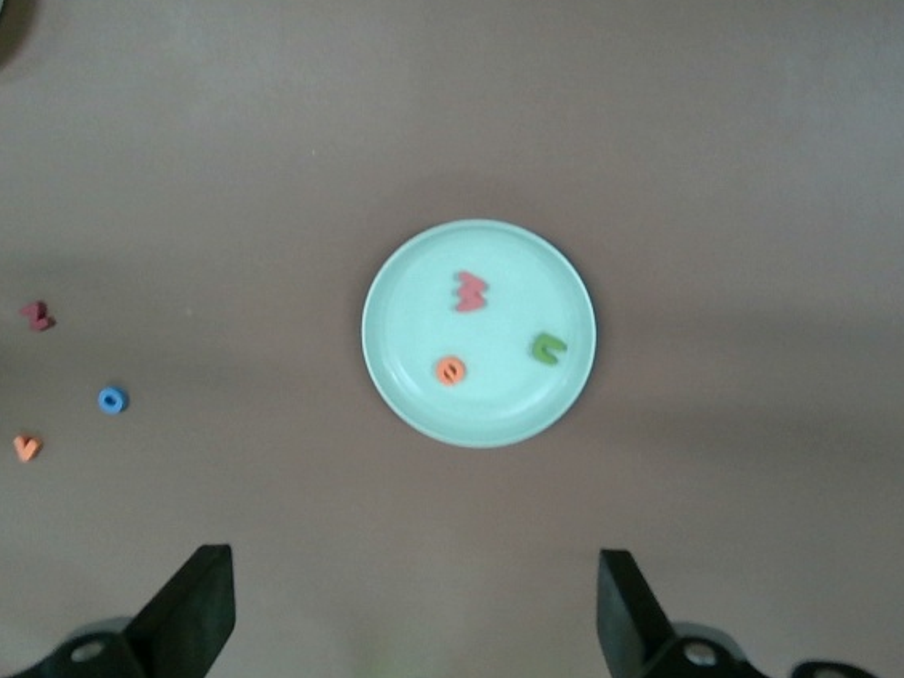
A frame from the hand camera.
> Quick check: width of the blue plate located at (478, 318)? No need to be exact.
197 mm.
